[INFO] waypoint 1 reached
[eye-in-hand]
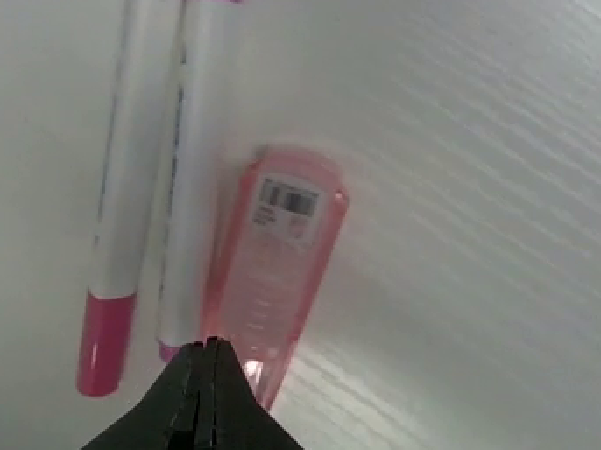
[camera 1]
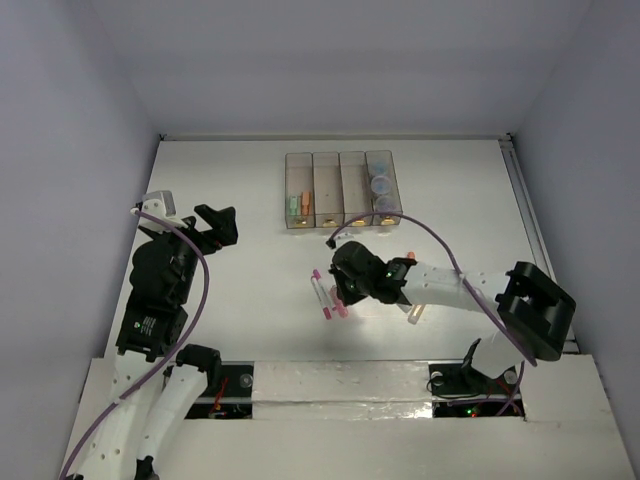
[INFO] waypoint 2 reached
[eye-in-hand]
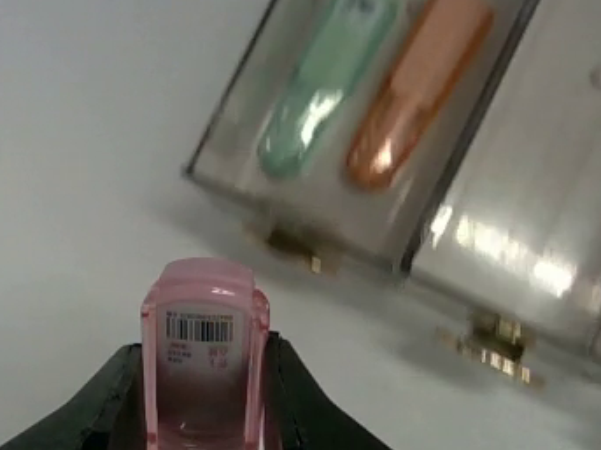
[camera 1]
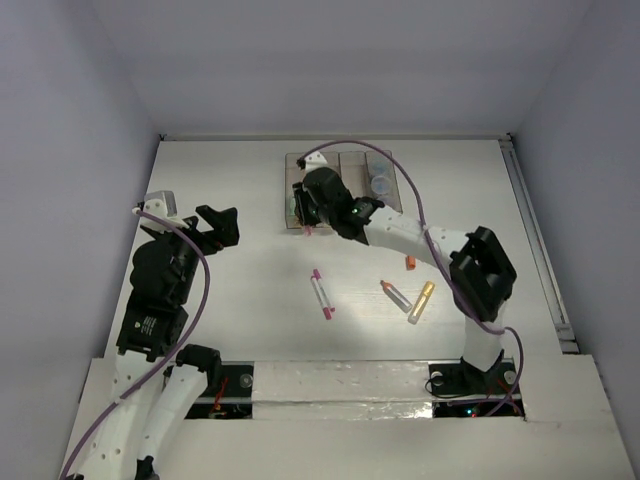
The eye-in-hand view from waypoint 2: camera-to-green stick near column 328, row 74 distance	0.277 m
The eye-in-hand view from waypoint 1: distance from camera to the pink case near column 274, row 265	0.169 m
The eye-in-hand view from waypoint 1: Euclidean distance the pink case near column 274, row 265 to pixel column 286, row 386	0.037 m
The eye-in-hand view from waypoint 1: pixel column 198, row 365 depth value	0.126 m
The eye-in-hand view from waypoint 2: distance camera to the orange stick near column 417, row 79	0.274 m
